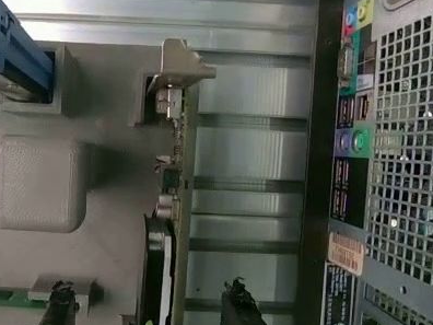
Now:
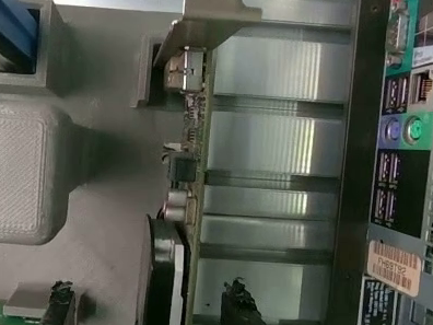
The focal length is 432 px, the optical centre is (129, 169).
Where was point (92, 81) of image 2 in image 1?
[97, 105]
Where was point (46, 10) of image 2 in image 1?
[60, 52]
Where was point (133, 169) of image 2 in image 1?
[133, 177]
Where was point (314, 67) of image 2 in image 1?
[282, 88]
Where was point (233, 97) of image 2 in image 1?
[215, 115]
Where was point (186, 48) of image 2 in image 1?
[169, 86]
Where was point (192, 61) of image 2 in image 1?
[174, 96]
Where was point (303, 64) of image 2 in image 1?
[273, 85]
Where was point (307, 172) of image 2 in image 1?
[278, 176]
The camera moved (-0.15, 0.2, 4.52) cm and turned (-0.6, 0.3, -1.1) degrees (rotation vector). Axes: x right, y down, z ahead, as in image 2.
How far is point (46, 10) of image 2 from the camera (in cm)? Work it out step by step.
In image 1: (60, 52)
Lens distortion: small
With the camera's turn undone = (60, 52) rotated by (0.6, -0.3, 1.1) degrees = (60, 46)
Disparity in y = 46 − 10 = 36 px
Pixels from centre = 46 − 169 = -123 px
Depth = (focal length × move down − pixels from centre × move ahead) / disparity = (432 × 0.2 − (-123) × 4.52) / 36 = (86.4 − (-555.96)) / 36 = 642.36 / 36 = 17.8 cm
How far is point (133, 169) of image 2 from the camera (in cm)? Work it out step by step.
In image 1: (133, 177)
Lens distortion: small
With the camera's turn undone = (133, 177) rotated by (0.6, -0.3, 1.1) degrees = (131, 173)
Disparity in y = 173 − 169 = 4 px, too small to triangulate
Estimated depth ≈ 22.2 cm
